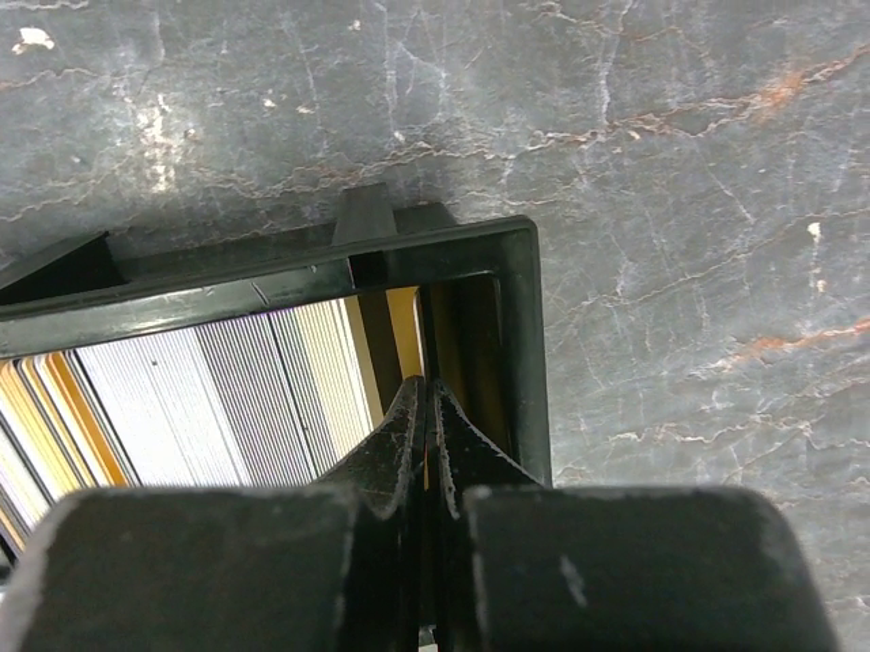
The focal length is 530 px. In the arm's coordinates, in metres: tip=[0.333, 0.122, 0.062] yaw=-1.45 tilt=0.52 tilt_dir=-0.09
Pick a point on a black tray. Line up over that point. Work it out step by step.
Black tray: at (525, 353)
Going straight down, the gripper lands at: (408, 322)
Error right in the picture ≈ 0.020 m
Error up in the picture ≈ 0.021 m (measured parallel to the ground, though from here the point appears below the landing spot)
Picture right, in the arm's axes = (cos(yaw), sin(yaw)) = (cos(-1.45), sin(-1.45)) = (0.121, -0.993)
Picture up, in the arm's axes = (-sin(yaw), cos(yaw)) = (0.993, 0.121)
Move = error right × picture right + error up × picture up = 0.020 × (0.121, -0.993) + 0.021 × (0.993, 0.121) = (0.023, -0.017) m
Goal = tip + move = (0.333, 0.122) + (0.023, -0.017) = (0.356, 0.105) m
Distance to move = √(0.023² + (-0.017)²) = 0.029 m
Lined up already (within 0.02 m)? 0.029 ≥ 0.02, so no
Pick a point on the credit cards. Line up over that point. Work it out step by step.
Credit cards: at (245, 394)
Going straight down, the gripper lands at: (408, 322)
Error right in the picture ≈ -0.050 m
Error up in the picture ≈ 0.000 m
Picture right, in the arm's axes = (cos(yaw), sin(yaw)) = (cos(-1.45), sin(-1.45)) = (0.121, -0.993)
Picture up, in the arm's axes = (-sin(yaw), cos(yaw)) = (0.993, 0.121)
Move = error right × picture right + error up × picture up = -0.050 × (0.121, -0.993) + 0.000 × (0.993, 0.121) = (-0.006, 0.050) m
Goal = tip + move = (0.333, 0.122) + (-0.006, 0.050) = (0.327, 0.172) m
Distance to move = √((-0.006)² + 0.050²) = 0.050 m
Lined up already (within 0.02 m)? 0.050 ≥ 0.02, so no
